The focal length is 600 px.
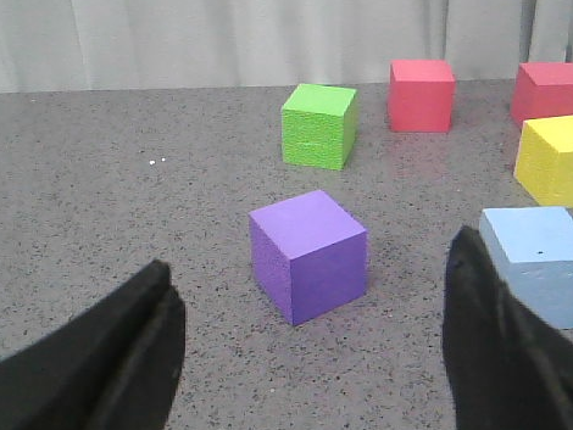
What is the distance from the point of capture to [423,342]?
15.56 inches

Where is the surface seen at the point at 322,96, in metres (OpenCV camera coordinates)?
(0.035, -0.114, 0.570)

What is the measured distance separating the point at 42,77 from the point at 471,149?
511mm

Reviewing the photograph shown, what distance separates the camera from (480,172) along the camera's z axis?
564 millimetres

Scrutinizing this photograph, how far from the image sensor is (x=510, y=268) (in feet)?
1.212

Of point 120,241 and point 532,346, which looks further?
point 120,241

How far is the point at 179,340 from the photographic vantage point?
10.7 cm

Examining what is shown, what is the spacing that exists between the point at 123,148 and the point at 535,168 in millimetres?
401

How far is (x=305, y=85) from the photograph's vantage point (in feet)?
1.946

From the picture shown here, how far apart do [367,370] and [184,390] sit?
11.2cm

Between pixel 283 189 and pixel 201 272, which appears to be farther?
pixel 283 189

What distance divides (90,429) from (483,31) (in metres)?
0.724

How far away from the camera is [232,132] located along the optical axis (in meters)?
0.646

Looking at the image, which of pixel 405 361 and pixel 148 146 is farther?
pixel 148 146

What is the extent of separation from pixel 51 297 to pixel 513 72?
596mm

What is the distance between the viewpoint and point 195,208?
20.82 inches

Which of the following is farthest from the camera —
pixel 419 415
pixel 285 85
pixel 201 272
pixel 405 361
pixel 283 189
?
pixel 285 85

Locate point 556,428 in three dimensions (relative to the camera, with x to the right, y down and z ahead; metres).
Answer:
(0.033, 0.026, 0.074)

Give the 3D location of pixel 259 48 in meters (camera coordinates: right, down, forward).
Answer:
(-0.034, -0.204, 0.722)

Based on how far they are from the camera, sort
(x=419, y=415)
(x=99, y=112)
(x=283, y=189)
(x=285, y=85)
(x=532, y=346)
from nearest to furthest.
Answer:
(x=532, y=346)
(x=419, y=415)
(x=283, y=189)
(x=99, y=112)
(x=285, y=85)

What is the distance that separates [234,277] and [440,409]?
0.579ft

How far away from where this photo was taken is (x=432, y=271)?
17.76 inches

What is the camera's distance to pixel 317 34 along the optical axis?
2.342 feet
